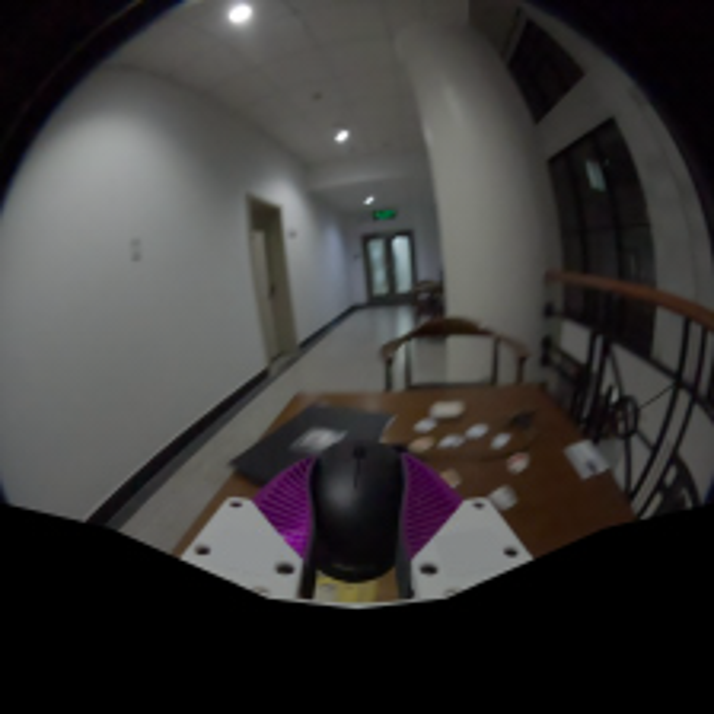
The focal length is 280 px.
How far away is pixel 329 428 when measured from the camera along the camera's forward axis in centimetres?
59.7

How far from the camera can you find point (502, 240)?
1.291 m

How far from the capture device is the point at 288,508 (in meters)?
0.097

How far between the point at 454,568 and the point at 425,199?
21.240ft

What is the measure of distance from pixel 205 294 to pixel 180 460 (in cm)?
135.2

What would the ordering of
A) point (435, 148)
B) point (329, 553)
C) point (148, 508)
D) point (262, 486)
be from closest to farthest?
point (329, 553), point (262, 486), point (148, 508), point (435, 148)

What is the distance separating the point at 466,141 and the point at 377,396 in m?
1.531

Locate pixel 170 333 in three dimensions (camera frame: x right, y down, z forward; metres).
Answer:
(-1.355, -0.166, 1.687)

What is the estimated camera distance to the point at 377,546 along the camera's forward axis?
0.101 metres

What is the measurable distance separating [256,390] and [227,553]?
2959 millimetres

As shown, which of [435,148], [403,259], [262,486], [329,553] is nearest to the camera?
[329,553]

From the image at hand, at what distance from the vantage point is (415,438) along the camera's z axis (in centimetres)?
54.2

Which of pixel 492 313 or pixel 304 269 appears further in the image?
pixel 304 269

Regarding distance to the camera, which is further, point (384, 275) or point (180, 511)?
point (384, 275)

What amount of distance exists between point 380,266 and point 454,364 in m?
5.538

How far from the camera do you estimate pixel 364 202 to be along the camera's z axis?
557.8cm

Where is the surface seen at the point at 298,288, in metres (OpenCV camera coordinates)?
(-0.891, -1.012, 4.039)

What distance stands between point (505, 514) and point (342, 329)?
4989 millimetres

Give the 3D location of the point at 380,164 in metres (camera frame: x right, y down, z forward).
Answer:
(0.368, -3.020, 3.624)

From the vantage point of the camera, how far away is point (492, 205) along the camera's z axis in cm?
124.6

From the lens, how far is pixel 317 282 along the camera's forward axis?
4846 mm

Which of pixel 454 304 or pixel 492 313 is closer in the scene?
pixel 492 313

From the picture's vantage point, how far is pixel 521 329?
1.389 meters
